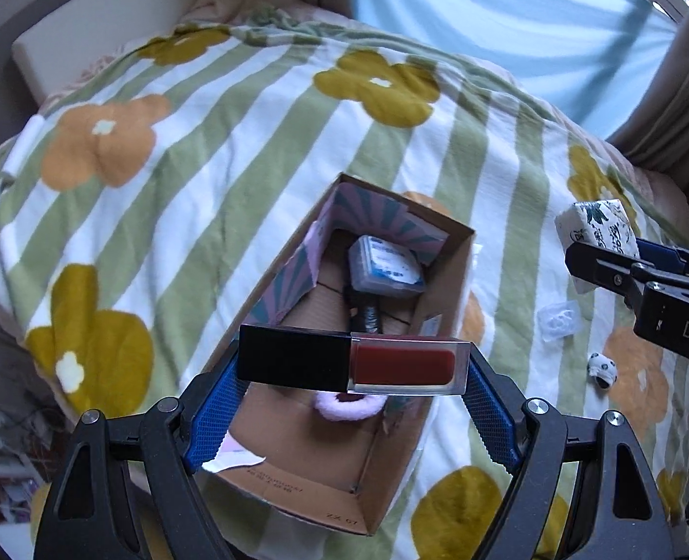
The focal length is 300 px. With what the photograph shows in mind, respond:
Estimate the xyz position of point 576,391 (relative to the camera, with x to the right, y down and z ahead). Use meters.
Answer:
(0.380, 0.189, 0.361)

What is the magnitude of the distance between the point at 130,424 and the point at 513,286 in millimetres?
496

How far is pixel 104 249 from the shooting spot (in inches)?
13.77

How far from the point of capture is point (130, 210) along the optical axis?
1.231 feet

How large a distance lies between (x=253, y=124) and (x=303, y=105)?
105mm

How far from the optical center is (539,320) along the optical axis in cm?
40.8

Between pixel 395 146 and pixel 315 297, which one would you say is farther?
pixel 395 146

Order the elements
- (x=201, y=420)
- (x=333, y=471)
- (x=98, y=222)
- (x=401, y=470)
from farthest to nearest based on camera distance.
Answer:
1. (x=98, y=222)
2. (x=333, y=471)
3. (x=401, y=470)
4. (x=201, y=420)

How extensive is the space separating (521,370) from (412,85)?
61.8 centimetres

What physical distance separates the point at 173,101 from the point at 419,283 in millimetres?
624

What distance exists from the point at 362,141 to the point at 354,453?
0.481 metres

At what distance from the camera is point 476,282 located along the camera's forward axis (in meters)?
0.427

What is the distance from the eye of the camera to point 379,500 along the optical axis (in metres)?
0.214

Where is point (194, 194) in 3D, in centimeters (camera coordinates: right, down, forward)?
(-23.6, -13.1, 41.6)

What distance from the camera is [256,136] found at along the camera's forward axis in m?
0.473

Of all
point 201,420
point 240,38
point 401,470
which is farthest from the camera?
point 240,38

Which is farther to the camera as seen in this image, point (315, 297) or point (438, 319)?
point (315, 297)

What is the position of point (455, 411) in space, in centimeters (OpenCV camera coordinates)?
(14.2, 17.0, 34.3)

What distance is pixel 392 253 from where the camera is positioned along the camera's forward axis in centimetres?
36.0

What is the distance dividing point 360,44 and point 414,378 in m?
0.861

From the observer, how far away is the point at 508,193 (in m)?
0.471

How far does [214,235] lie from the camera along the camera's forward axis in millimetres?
402
